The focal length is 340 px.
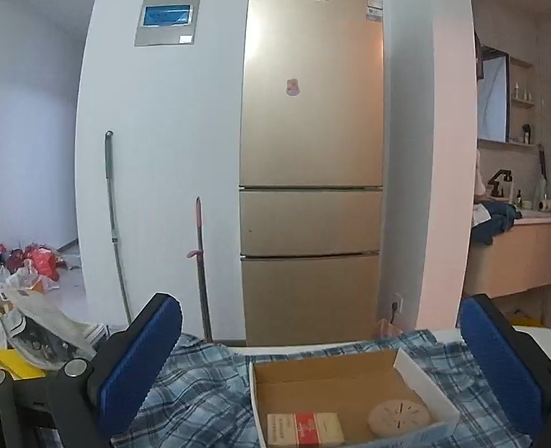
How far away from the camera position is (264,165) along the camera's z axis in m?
1.160

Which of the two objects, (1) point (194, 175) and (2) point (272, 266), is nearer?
(2) point (272, 266)

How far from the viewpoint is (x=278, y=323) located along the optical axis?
127.8cm

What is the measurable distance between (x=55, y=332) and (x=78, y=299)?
234.9cm

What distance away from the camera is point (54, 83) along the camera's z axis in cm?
275.6

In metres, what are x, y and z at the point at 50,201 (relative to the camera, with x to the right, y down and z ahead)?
(-2.385, -0.175, 2.948)

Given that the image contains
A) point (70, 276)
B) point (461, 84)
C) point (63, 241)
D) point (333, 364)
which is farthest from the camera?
point (63, 241)

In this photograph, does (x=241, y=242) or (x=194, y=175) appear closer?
(x=241, y=242)

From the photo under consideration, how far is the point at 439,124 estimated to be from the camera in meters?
1.253

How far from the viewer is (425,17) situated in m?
1.207

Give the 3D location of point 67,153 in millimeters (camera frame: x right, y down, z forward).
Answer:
(-2359, -716, 3177)

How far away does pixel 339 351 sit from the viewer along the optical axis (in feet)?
1.875

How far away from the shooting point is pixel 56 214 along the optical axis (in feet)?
10.040

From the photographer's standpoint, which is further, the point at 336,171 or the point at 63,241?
the point at 63,241

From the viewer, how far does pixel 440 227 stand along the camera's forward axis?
1.342 m

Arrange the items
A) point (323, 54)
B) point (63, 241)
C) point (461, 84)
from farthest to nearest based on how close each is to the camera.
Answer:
point (63, 241)
point (461, 84)
point (323, 54)

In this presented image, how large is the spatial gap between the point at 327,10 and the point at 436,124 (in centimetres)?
65.2

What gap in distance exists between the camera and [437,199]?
131.5 cm

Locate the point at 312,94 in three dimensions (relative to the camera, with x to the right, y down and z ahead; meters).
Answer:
(0.122, -0.458, 1.121)

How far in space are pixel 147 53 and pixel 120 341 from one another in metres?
1.805

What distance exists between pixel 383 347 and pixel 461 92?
120.8cm

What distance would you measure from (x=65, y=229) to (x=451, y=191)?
3667 millimetres

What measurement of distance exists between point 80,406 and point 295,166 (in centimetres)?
114.1
